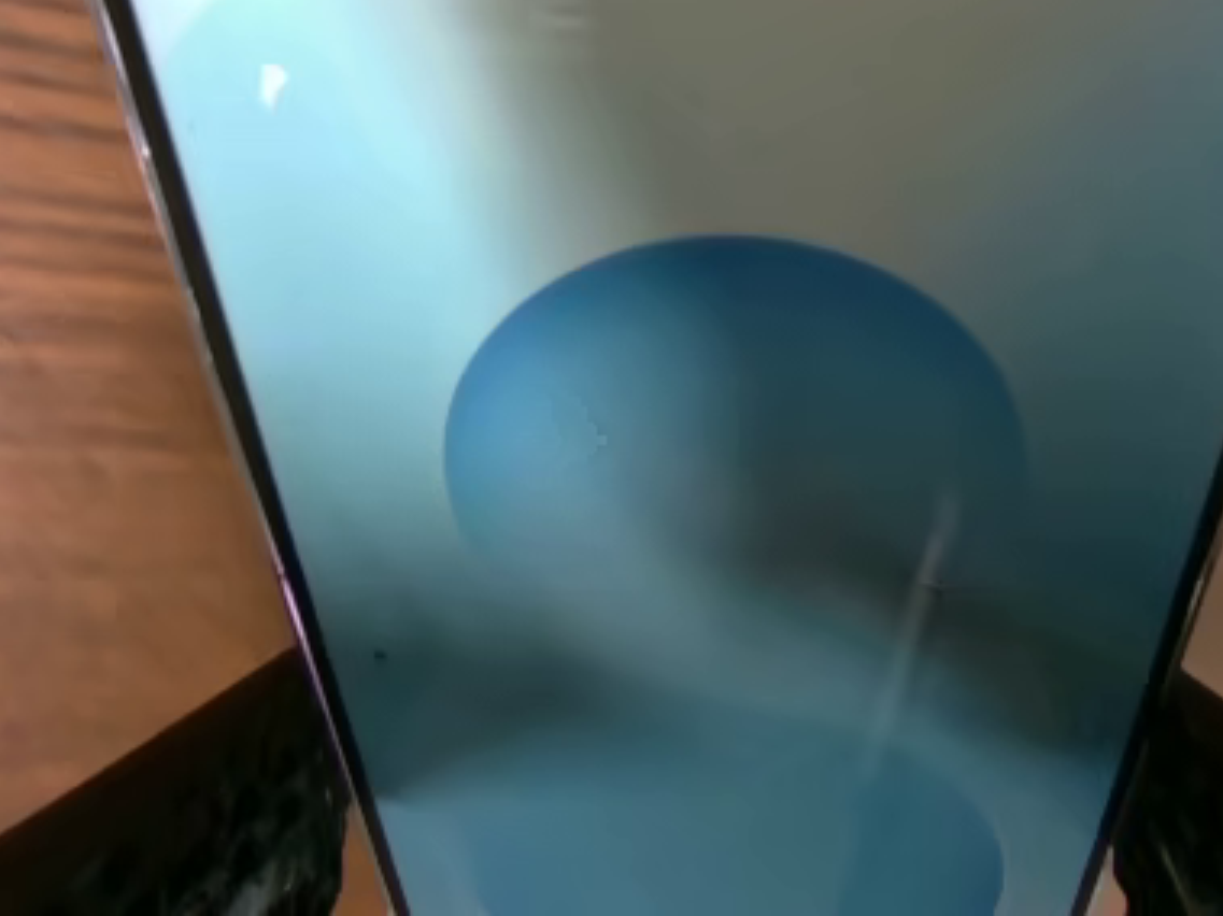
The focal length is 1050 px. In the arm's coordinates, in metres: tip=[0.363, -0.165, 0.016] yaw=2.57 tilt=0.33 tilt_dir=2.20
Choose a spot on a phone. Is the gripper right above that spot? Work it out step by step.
Phone: pixel (737, 308)
Going straight down, the gripper lands at: (727, 709)
Error right in the picture: about -0.001 m
Error up in the picture: about 0.047 m
Picture right, in the arm's axes = (cos(yaw), sin(yaw)) = (cos(2.57), sin(2.57)) = (-0.841, 0.541)
Picture up, in the arm's axes = (-sin(yaw), cos(yaw)) = (-0.541, -0.841)
Move = error right * picture right + error up * picture up = -0.001 * (-0.841, 0.541) + 0.047 * (-0.541, -0.841) = (-0.025, -0.040) m
Goal = tip + move = (0.363, -0.165) + (-0.025, -0.040) = (0.338, -0.205) m
Distance to move = sqrt((-0.025)^2 + (-0.040)^2) = 0.047 m
Lined up (within 0.02 m)? 0.047 >= 0.02, so no
